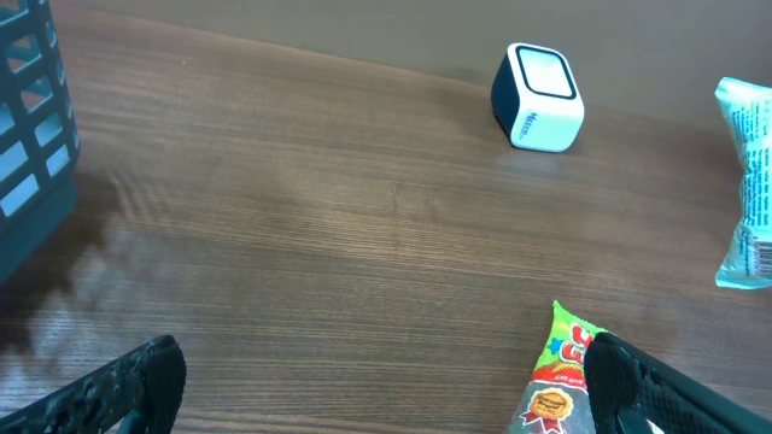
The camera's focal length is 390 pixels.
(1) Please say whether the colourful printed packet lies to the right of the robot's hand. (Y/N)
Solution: Y
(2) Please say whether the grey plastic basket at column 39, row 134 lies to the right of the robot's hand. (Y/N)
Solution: N
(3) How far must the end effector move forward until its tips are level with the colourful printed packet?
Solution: around 8.0 cm
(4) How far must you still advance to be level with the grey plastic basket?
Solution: around 14.3 cm
